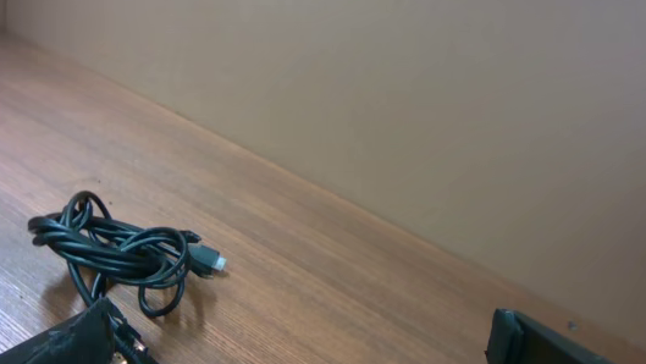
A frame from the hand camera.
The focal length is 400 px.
distance from camera to the point at 203,70	0.703m.
more distant of the point at 125,298 / the point at 144,82	The point at 144,82.
the point at 562,180 distance from lens	0.548m.
the point at 203,70 to the point at 144,82 dist	0.143m.
point-to-point distance the point at 125,298–the point at 562,180	0.548m.
depth of the point at 14,251	0.321m.
direct distance the point at 589,27–the point at 98,152	0.645m.
